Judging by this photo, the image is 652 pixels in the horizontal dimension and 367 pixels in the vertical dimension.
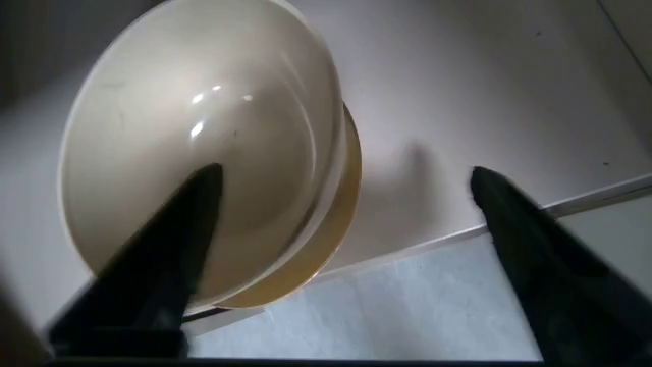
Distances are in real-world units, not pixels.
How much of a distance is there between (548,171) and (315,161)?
0.108 meters

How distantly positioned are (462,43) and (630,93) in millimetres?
78

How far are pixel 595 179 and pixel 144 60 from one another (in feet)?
0.677

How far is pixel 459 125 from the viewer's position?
0.173m

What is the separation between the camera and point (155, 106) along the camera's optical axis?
0.160 meters

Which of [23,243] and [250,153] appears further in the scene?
[23,243]

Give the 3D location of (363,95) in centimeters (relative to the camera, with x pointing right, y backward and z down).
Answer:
(2.2, -19.6, -5.1)

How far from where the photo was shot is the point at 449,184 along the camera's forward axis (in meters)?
0.169

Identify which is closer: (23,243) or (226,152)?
(226,152)

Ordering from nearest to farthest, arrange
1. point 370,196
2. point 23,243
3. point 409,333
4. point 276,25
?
point 276,25, point 370,196, point 23,243, point 409,333

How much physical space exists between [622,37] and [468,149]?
7.8cm

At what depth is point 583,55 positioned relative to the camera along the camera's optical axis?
0.517ft

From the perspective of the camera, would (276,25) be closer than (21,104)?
Yes

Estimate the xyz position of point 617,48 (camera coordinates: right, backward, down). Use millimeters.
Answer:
(132, -150, -60)

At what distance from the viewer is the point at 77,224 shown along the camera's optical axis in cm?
14.8

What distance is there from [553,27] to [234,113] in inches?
6.48

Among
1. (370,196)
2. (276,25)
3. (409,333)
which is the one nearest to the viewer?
(276,25)

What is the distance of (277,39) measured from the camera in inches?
5.45

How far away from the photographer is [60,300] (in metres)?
0.245

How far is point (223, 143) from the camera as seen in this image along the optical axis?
169 mm

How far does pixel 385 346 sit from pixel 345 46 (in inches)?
18.81

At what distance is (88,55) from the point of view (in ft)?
0.921

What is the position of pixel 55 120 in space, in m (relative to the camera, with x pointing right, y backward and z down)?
(-0.230, -0.280, -0.052)
